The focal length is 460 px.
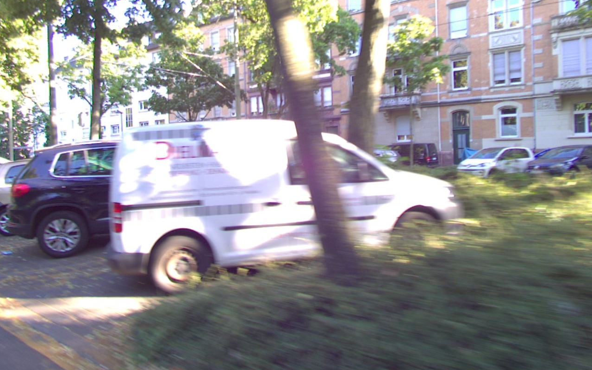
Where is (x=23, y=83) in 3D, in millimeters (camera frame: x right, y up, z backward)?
(-16230, 5850, -26911)

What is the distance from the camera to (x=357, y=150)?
5245mm

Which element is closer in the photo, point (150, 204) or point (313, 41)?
point (313, 41)

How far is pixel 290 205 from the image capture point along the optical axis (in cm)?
499

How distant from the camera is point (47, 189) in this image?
6.70 metres

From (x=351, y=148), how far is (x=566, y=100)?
3024 cm

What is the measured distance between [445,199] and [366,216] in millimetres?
1027

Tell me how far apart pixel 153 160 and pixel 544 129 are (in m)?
31.8

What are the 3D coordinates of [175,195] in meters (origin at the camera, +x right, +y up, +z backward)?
(-1.24, -0.10, -4.75)

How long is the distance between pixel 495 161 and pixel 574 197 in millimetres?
2341

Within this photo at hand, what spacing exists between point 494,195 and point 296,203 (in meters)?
3.74

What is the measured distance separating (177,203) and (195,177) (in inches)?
12.3

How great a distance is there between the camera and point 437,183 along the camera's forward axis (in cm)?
543

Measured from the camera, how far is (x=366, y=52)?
870 cm

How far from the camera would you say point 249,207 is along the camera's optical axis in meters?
4.86

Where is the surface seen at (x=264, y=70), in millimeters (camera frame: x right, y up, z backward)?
(-2102, 7276, -29666)

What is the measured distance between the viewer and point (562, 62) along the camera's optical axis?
29.1 metres

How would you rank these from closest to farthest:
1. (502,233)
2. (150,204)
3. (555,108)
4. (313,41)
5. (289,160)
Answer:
(313,41) < (150,204) < (289,160) < (502,233) < (555,108)

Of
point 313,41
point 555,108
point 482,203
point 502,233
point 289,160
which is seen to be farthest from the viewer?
point 555,108

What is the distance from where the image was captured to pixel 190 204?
480 cm

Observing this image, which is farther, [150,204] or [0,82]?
[0,82]

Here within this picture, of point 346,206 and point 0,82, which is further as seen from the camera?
point 0,82

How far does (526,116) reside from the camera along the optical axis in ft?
103
